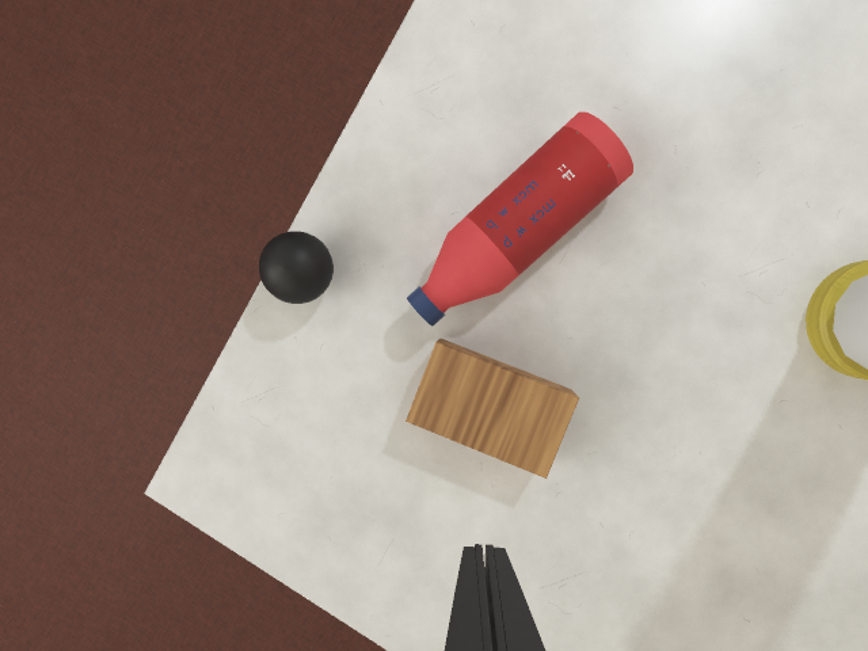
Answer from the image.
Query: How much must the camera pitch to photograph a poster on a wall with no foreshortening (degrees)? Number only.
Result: 84
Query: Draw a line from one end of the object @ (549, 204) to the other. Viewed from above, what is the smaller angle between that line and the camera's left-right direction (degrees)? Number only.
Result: 42
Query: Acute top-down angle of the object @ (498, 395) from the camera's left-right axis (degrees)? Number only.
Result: 21
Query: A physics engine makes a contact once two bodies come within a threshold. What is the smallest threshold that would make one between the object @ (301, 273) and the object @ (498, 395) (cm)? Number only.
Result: 9.6
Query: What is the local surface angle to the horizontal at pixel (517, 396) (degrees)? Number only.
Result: 0
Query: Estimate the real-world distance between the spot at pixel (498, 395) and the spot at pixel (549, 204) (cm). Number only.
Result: 14.2
